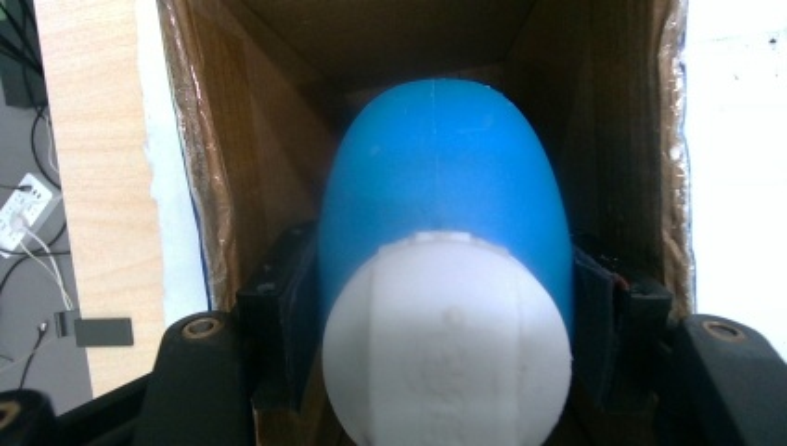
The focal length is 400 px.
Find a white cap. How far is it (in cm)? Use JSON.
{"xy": [446, 350], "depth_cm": 5.9}
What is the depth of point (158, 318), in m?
0.289
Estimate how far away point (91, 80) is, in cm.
28.0
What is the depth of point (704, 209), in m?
0.229
